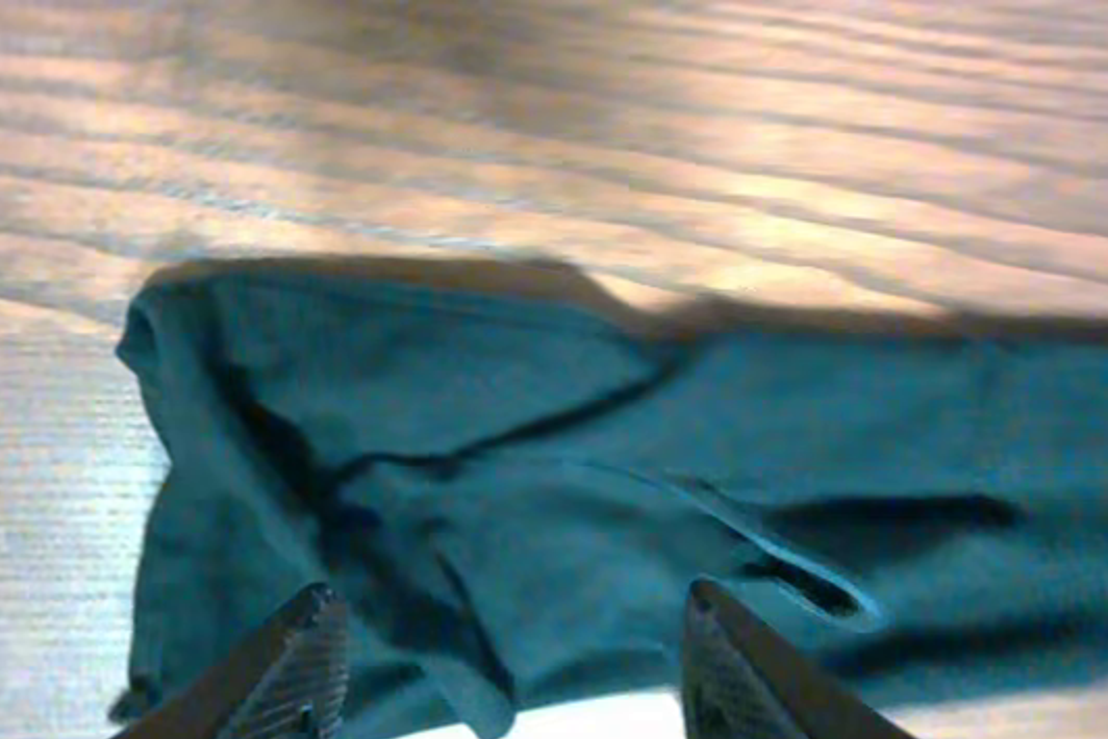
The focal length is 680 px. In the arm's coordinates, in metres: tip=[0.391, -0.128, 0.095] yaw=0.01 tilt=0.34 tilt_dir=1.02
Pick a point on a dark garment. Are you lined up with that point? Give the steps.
Dark garment: pixel (465, 456)
Spot straight below the gripper: (432, 436)
Gap right in the picture ≈ 0.010 m
Gap up in the picture ≈ -0.007 m
Picture right, in the arm's axes = (cos(yaw), sin(yaw)) = (cos(0.01), sin(0.01)) = (1.000, 0.010)
Picture up, in the arm's axes = (-sin(yaw), cos(yaw)) = (-0.010, 1.000)
Move = gap right × picture right + gap up × picture up = 0.010 × (1.000, 0.010) + (-0.007) × (-0.010, 1.000) = (0.010, -0.007) m
Goal = tip + move = (0.391, -0.128) + (0.010, -0.007) = (0.401, -0.135) m
Distance to move = √(0.010² + (-0.007)²) = 0.012 m
Lined up (within 0.02 m)? 0.012 < 0.02, so yes
